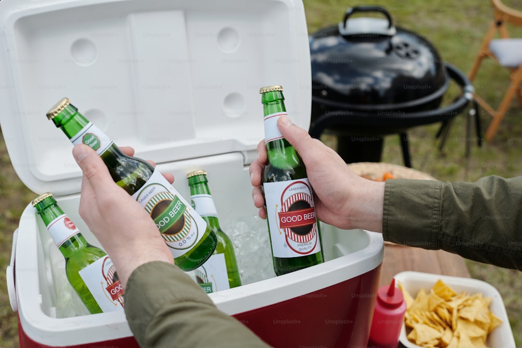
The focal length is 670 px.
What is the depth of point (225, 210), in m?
0.958
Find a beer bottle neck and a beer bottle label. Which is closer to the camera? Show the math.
Beer bottle neck: at (281, 145), depth ≈ 81.6 cm
Beer bottle label: at (170, 214), depth ≈ 71.9 cm
Comparison: 71.9 < 81.6
Closer: beer bottle label
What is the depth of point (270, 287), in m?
0.682
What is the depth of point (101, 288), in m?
0.736
